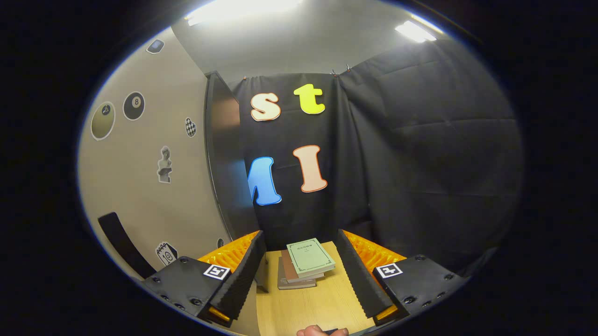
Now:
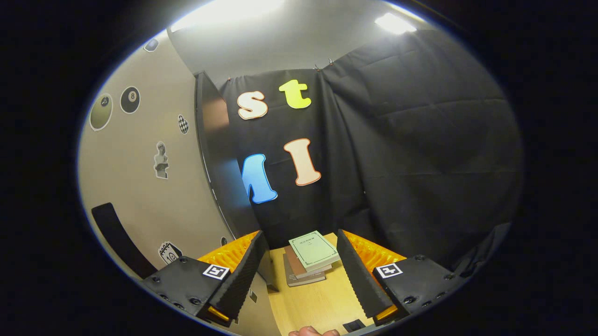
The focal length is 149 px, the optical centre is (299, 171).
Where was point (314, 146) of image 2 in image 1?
[323, 154]
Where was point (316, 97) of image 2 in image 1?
[330, 104]
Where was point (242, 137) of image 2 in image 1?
[252, 138]
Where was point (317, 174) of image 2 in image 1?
[324, 183]
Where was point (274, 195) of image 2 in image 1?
[279, 199]
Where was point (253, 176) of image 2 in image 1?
[260, 178]
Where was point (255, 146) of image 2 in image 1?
[264, 148]
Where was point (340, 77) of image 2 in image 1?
[356, 84]
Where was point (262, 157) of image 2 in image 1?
[270, 160]
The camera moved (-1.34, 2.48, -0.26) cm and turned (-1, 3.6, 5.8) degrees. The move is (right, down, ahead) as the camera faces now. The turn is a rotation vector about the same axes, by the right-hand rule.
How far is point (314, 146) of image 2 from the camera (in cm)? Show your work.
Same point in image 1: (323, 154)
Lens distortion: small
Without the rotation = (323, 154) rotated by (1, -3.6, -5.8) degrees = (312, 150)
Shift in y = 150 − 146 = 4 px, too small to triangulate
Depth by eye ≈ 90.7 cm
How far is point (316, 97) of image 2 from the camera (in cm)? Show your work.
Same point in image 1: (330, 104)
Lens distortion: too large to triangulate
Depth by eye ≈ 91.3 cm
